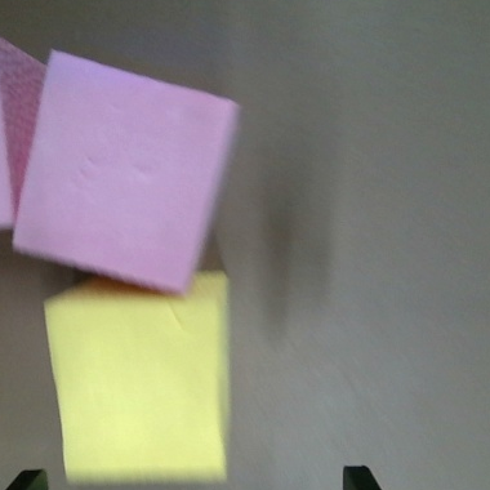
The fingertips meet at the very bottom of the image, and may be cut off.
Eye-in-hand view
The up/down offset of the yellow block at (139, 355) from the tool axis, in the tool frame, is 0.04 m up.
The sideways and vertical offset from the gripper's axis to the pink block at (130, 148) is 0.02 m left and 0.11 m up.
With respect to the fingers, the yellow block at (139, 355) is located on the left.
